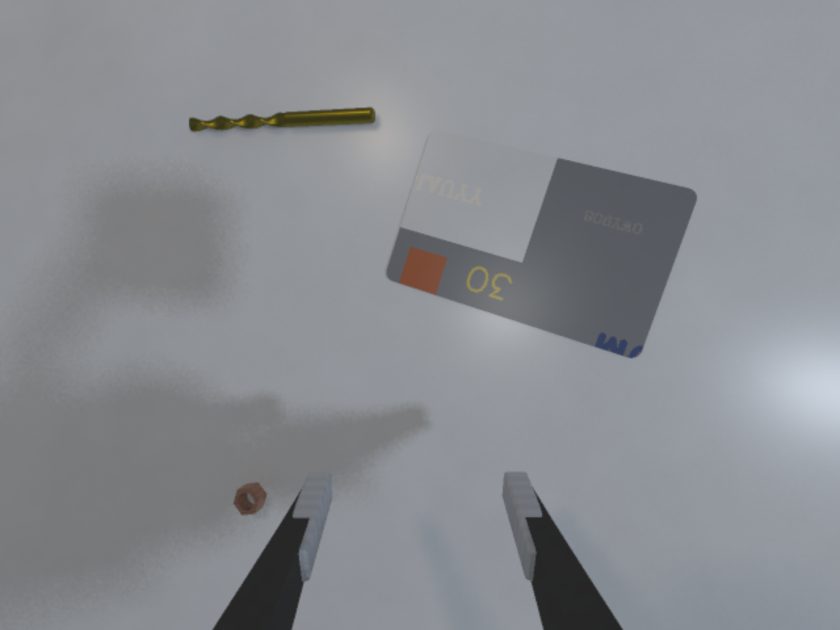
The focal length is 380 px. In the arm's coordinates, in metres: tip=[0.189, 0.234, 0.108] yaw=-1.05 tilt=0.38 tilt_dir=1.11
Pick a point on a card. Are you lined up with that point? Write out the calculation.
Card: at (541, 240)
Where the gripper would land: (443, 432)
Error right in the picture ≈ 0.031 m
Error up in the picture ≈ 0.065 m
Picture right, in the arm's axes = (cos(yaw), sin(yaw)) = (cos(-1.05), sin(-1.05)) = (0.498, -0.867)
Picture up, in the arm's axes = (-sin(yaw), cos(yaw)) = (0.867, 0.498)
Move = error right * picture right + error up * picture up = 0.031 * (0.498, -0.867) + 0.065 * (0.867, 0.498) = (0.072, 0.005) m
New position = tip + move = (0.189, 0.234) + (0.072, 0.005) = (0.261, 0.239) m
Length of the move = sqrt(0.072^2 + 0.005^2) = 0.072 m
Lined up (within 0.02 m)? 0.072 >= 0.02, so no
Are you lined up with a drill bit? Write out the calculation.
Drill bit: at (289, 120)
Where the gripper would land: (443, 432)
Error right in the picture ≈ -0.056 m
Error up in the picture ≈ 0.112 m
Picture right, in the arm's axes = (cos(yaw), sin(yaw)) = (cos(-1.05), sin(-1.05)) = (0.498, -0.867)
Picture up, in the arm's axes = (-sin(yaw), cos(yaw)) = (0.867, 0.498)
Move = error right * picture right + error up * picture up = -0.056 * (0.498, -0.867) + 0.112 * (0.867, 0.498) = (0.069, 0.104) m
New position = tip + move = (0.189, 0.234) + (0.069, 0.104) = (0.258, 0.338) m
Length of the move = sqrt(0.069^2 + 0.104^2) = 0.125 m
Lined up (within 0.02 m)? 0.125 >= 0.02, so no
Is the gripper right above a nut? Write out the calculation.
Nut: at (246, 503)
Where the gripper would land: (443, 432)
Error right in the picture ≈ -0.075 m
Error up in the picture ≈ -0.031 m
Picture right, in the arm's axes = (cos(yaw), sin(yaw)) = (cos(-1.05), sin(-1.05)) = (0.498, -0.867)
Picture up, in the arm's axes = (-sin(yaw), cos(yaw)) = (0.867, 0.498)
Move = error right * picture right + error up * picture up = -0.075 * (0.498, -0.867) + (-0.031) * (0.867, 0.498) = (-0.064, 0.050) m
New position = tip + move = (0.189, 0.234) + (-0.064, 0.050) = (0.125, 0.284) m
Length of the move = sqrt((-0.064)^2 + 0.050^2) = 0.081 m
Lined up (within 0.02 m)? 0.081 >= 0.02, so no
